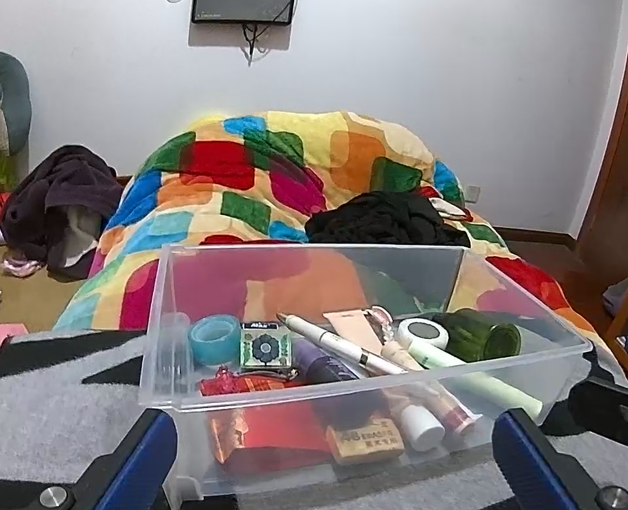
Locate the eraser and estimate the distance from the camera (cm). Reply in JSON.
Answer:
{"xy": [365, 439], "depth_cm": 17.9}

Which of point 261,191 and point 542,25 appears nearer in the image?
point 261,191

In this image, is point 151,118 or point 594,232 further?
point 594,232

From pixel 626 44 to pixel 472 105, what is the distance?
1173mm

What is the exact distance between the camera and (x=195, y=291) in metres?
0.29

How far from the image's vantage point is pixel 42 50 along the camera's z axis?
1.30 meters

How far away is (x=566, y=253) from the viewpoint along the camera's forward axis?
218.0cm

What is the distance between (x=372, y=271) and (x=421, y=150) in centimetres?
78.3

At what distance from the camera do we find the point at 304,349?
0.26 metres

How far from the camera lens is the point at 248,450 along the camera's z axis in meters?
0.16

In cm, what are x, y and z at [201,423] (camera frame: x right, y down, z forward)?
(-4.6, 6.6, 14.5)

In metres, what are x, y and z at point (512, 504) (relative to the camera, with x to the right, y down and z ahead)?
(0.112, 0.138, 0.174)

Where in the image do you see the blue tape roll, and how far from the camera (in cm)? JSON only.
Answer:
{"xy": [213, 340], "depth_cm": 26.3}

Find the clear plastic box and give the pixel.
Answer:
[496, 370]

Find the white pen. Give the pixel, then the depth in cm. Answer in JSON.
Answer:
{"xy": [336, 343], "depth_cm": 26.6}

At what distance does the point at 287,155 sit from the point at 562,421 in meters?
0.78

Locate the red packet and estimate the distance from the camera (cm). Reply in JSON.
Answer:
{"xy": [270, 441], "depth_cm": 16.2}

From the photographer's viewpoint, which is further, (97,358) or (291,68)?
(291,68)

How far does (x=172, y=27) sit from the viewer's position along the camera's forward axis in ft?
4.64

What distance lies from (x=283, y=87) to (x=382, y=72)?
17.47 inches

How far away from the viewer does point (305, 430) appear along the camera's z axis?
16.5cm

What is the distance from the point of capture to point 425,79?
1.71 m
